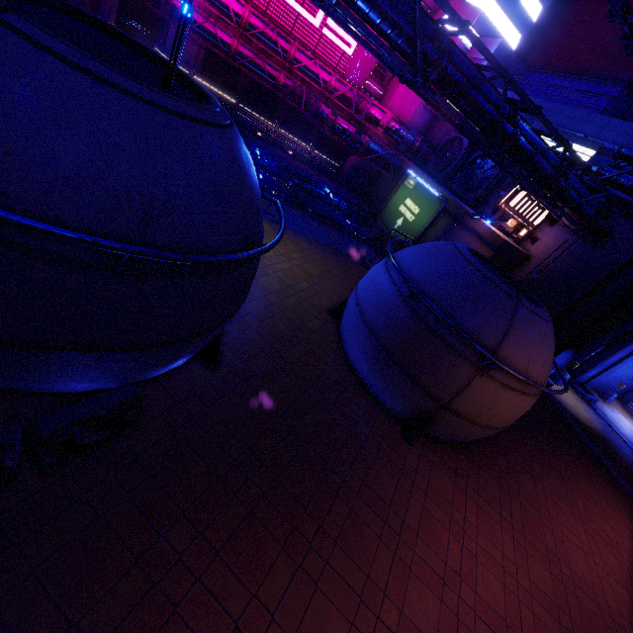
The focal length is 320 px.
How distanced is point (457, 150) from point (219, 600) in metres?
36.6

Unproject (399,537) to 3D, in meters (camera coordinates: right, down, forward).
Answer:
(1.96, 5.24, 7.50)

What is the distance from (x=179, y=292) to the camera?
5270 mm

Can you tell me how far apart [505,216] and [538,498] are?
20.8m

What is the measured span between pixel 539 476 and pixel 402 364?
29.2ft

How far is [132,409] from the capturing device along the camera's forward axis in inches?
231

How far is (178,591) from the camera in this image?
15.8 feet

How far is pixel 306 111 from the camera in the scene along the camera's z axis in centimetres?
3612

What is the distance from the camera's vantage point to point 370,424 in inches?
385

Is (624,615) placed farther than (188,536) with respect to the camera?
Yes

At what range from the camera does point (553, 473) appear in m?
13.8

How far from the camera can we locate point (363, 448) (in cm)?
892

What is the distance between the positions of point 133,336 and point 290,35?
41096 mm

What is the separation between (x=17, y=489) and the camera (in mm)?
4691

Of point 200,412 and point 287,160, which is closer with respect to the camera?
point 200,412

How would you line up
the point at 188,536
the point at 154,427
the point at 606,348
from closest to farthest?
the point at 188,536 → the point at 154,427 → the point at 606,348

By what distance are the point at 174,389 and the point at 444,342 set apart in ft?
23.8

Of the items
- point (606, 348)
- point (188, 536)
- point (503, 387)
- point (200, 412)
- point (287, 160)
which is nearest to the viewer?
point (188, 536)

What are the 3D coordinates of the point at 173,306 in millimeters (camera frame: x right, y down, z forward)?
(-2401, -174, 5316)

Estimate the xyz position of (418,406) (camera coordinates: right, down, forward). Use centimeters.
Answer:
(320, 283, 988)

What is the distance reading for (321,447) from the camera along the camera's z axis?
26.8 feet

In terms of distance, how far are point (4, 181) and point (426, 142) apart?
121ft
